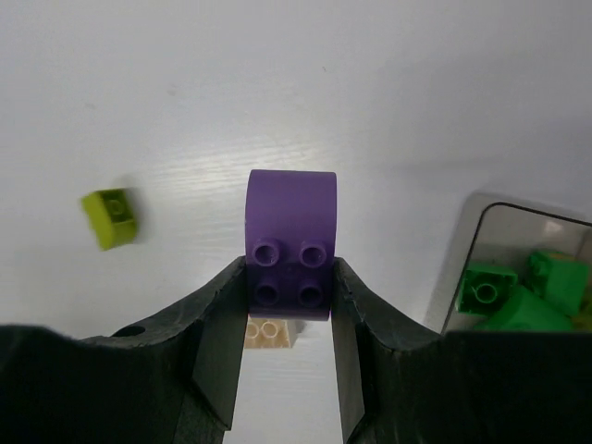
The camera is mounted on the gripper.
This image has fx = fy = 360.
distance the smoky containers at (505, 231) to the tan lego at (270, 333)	18 centimetres
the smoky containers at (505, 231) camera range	24 centimetres
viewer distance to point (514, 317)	20 centimetres
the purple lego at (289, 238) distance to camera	13 centimetres
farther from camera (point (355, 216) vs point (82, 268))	Point (82, 268)
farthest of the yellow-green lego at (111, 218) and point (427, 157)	The yellow-green lego at (111, 218)
